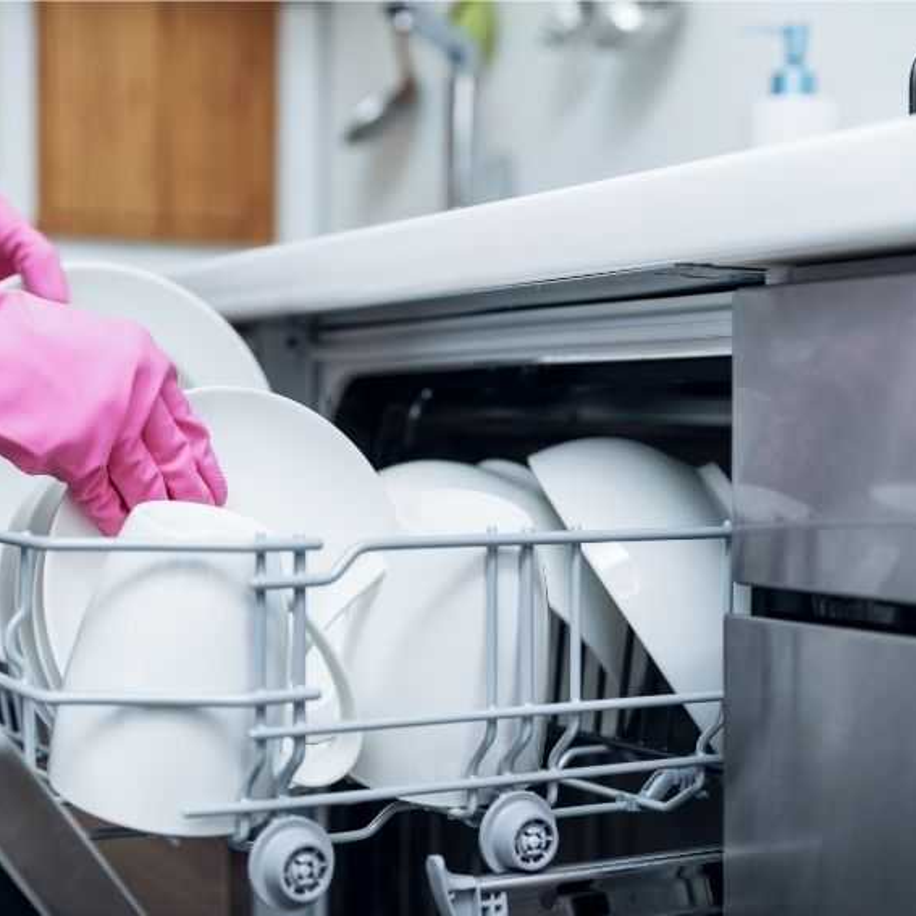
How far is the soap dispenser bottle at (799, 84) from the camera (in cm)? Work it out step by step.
Endpoints: (793, 22), (793, 140)
Real span: about 10.2 cm
Span in the image = 140 - 22 = 118 px
Focal length: about 1520 px
Depth = focal length * real span / span in the image = 1520 * 10.2 / 118 = 131.4 cm
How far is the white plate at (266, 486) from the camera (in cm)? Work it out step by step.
Endpoints: (51, 526), (392, 526)
Real span: about 18.0 cm
Span in the image = 392 - 51 = 341 px
Depth = focal length * real span / span in the image = 1520 * 18.0 / 341 = 80.2 cm
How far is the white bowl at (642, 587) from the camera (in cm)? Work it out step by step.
Endpoints: (535, 452), (716, 724)
Real span: about 15.1 cm
Span in the image = sqrt((716 - 535)^2 + (724 - 452)^2) = 327 px
Depth = focal length * real span / span in the image = 1520 * 15.1 / 327 = 70.2 cm
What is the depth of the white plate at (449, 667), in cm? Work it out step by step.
Endpoints: (475, 489), (429, 807)
Real span: about 14.6 cm
Span in the image = sqrt((475 - 429)^2 + (807 - 489)^2) = 321 px
Depth = focal length * real span / span in the image = 1520 * 14.6 / 321 = 69.1 cm
